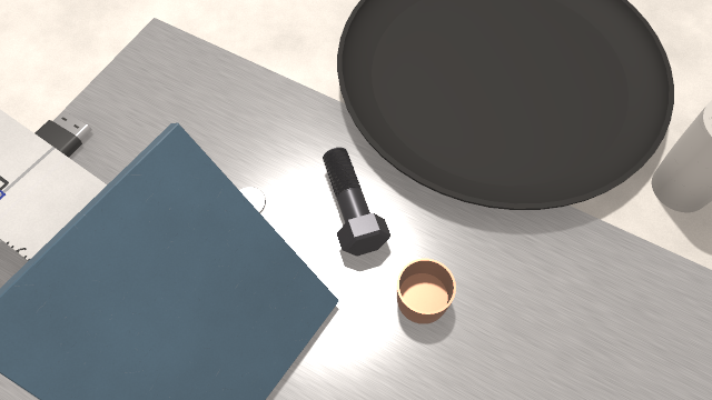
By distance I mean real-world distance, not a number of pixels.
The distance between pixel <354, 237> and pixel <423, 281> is 5 cm.
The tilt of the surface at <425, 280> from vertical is 89 degrees.
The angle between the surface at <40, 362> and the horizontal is 49 degrees.
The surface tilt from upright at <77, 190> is 90 degrees.
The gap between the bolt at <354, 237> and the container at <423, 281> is 2 cm.
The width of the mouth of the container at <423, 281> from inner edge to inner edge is 3 cm.
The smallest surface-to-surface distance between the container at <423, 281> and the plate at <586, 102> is 4 cm.
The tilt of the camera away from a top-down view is 28 degrees.
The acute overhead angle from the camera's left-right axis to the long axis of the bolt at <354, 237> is 72 degrees.
